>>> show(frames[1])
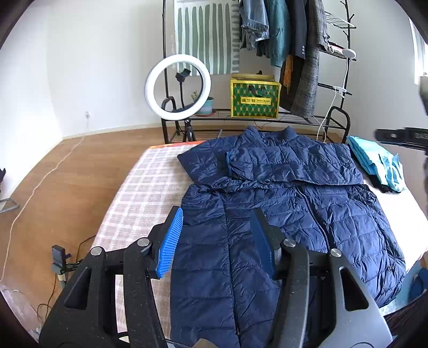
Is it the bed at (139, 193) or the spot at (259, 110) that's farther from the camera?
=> the spot at (259, 110)
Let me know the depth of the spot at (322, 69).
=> 111.7 cm
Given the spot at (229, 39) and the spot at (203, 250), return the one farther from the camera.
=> the spot at (229, 39)
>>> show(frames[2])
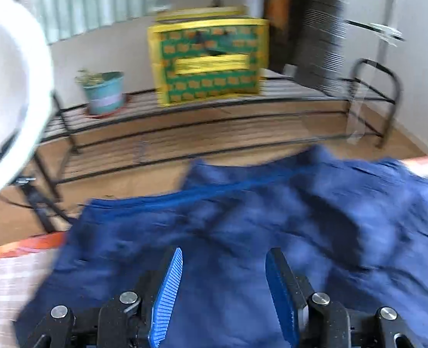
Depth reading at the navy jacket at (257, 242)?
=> 23.4 cm
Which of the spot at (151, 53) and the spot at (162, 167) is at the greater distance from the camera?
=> the spot at (162, 167)
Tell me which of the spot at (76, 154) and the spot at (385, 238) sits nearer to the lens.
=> the spot at (385, 238)
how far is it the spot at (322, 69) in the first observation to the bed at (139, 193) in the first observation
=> 177.1 cm
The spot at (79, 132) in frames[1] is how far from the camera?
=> 166.9 cm
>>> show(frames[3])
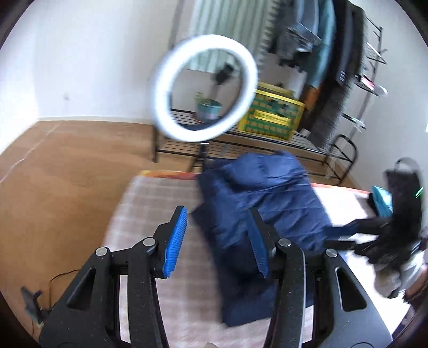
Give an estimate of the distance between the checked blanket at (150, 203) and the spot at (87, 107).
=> 155.6 cm
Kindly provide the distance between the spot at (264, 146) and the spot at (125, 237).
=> 121.1 cm
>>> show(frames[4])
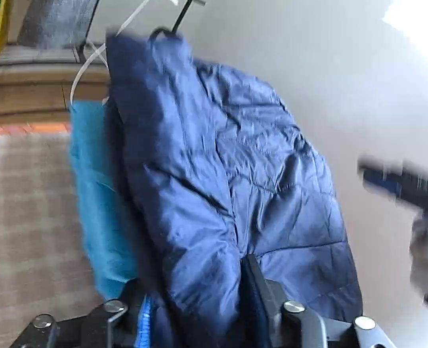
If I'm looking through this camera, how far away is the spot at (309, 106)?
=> 86.6 cm
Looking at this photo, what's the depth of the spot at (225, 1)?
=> 109.8 cm
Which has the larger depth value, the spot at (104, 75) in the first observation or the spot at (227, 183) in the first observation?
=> the spot at (104, 75) in the first observation
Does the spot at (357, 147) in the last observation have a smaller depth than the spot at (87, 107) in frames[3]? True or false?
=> true
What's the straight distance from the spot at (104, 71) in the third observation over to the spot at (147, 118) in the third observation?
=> 64.6 cm
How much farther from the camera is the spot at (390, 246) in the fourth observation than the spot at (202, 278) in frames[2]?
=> 43.3 cm
